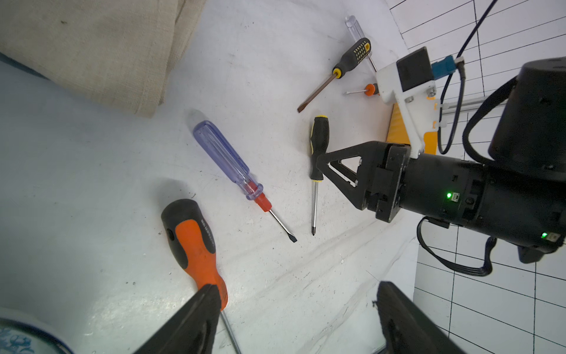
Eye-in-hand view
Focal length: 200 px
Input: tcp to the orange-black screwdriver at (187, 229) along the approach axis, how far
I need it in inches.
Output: 2.1
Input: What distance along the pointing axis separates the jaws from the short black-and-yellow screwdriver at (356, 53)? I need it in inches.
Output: 11.7
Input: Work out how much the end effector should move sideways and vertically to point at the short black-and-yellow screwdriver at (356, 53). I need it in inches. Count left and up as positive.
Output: (-4.1, 4.3)
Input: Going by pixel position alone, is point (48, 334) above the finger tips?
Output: no
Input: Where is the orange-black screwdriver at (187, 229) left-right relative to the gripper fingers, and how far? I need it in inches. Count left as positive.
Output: 3.0
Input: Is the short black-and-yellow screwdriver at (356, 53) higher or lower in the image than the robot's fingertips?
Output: higher
